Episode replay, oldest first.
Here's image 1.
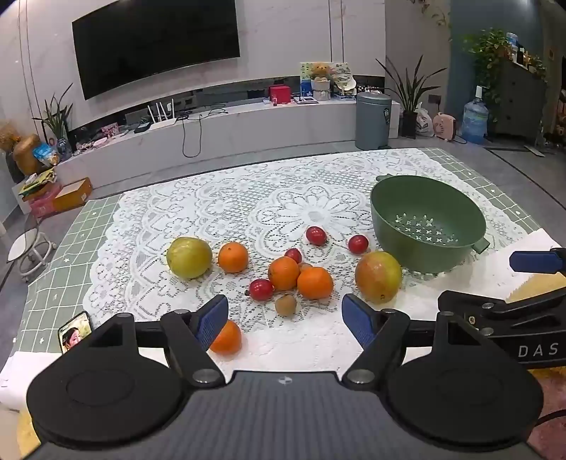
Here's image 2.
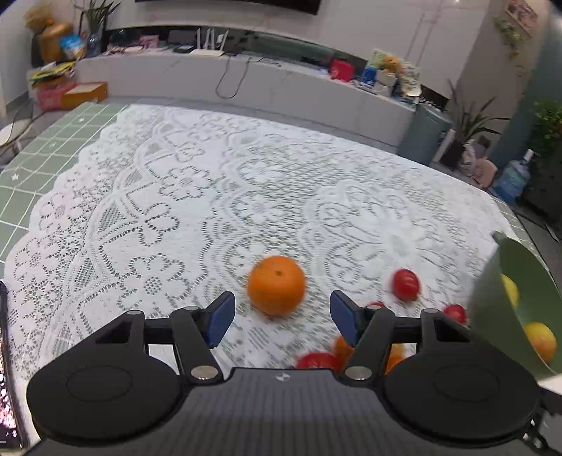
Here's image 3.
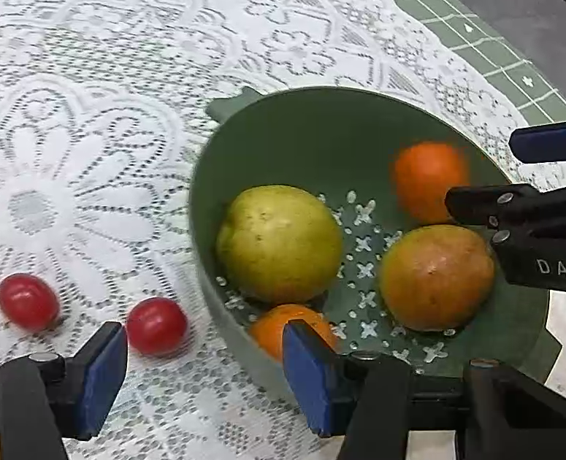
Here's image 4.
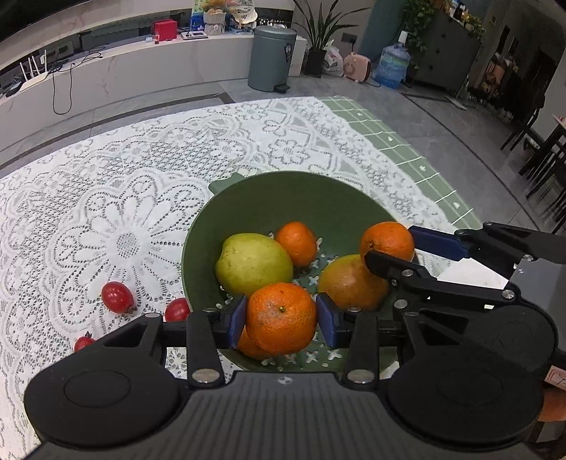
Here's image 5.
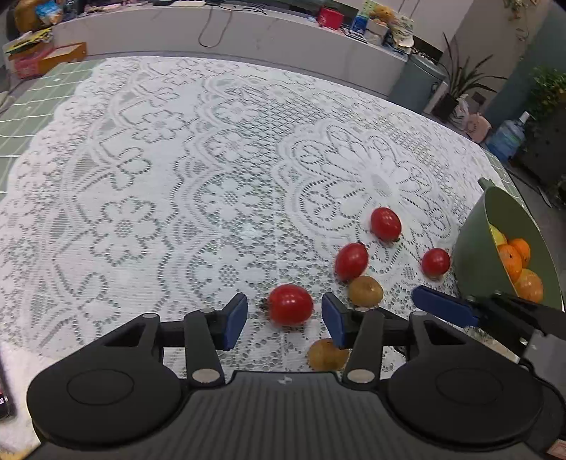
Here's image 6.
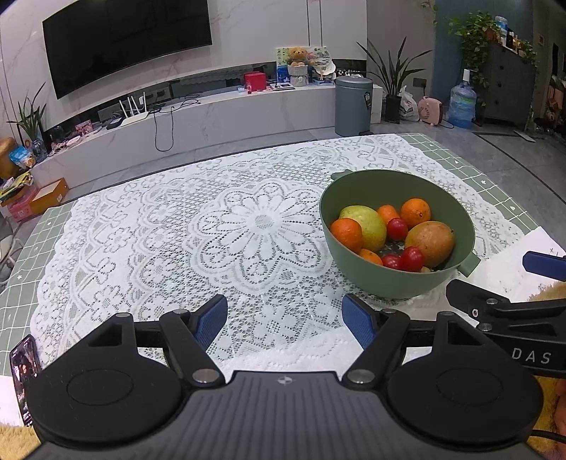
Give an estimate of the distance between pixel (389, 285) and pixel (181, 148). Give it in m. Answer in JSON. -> {"result_m": 1.72}
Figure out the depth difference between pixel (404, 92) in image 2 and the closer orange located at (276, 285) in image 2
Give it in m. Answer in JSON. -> {"result_m": 1.32}
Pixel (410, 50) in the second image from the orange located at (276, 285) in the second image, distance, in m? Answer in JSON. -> {"result_m": 1.99}
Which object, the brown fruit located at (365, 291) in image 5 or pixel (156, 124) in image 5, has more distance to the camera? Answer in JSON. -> {"result": "pixel (156, 124) in image 5"}
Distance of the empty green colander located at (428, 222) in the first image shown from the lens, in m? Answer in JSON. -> {"result_m": 0.45}
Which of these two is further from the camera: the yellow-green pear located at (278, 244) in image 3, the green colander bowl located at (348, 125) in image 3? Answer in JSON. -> {"result": "green colander bowl"}
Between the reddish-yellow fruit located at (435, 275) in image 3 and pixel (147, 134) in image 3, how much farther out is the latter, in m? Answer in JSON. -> {"result_m": 0.08}
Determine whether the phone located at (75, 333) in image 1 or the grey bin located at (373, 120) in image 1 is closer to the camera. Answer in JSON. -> {"result": "phone"}
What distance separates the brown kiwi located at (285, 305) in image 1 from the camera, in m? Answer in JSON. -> {"result_m": 0.32}
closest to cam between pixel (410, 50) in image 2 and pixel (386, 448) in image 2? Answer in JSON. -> {"result": "pixel (386, 448) in image 2"}
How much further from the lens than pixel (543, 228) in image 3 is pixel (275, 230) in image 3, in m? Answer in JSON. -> {"result_m": 0.10}
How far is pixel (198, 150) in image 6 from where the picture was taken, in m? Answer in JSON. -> {"result_m": 1.65}
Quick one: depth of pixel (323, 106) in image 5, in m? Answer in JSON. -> {"result_m": 0.37}
